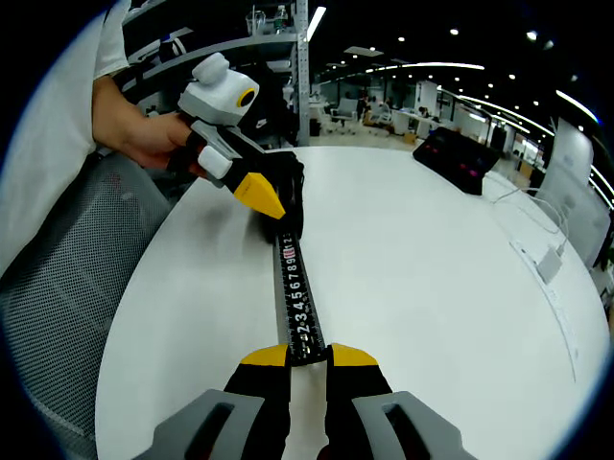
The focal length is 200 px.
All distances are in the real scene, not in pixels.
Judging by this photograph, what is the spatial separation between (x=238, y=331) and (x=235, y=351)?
1.9 cm

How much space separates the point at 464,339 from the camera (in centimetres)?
13.1

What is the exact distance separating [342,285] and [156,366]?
0.19m

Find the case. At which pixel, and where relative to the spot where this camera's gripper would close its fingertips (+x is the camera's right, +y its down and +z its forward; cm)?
(286, 197), offset (-2.9, -11.0, 8.3)

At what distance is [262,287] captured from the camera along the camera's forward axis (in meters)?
0.19

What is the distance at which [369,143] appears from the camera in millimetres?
3249

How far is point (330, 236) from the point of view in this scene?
0.24 meters

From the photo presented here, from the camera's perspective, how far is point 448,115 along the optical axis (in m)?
3.64

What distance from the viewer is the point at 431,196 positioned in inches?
13.02

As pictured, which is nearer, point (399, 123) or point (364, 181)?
point (364, 181)

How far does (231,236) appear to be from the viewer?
246 millimetres

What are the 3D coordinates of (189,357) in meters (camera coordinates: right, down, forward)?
(-0.100, 0.095, 0.127)

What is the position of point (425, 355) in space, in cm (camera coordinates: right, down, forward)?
(9.5, 9.2, 12.9)

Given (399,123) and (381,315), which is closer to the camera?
(381,315)

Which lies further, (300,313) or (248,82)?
(248,82)

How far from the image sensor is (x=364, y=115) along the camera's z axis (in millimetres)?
4277

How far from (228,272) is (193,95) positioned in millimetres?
193

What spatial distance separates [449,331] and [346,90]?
5.92 metres
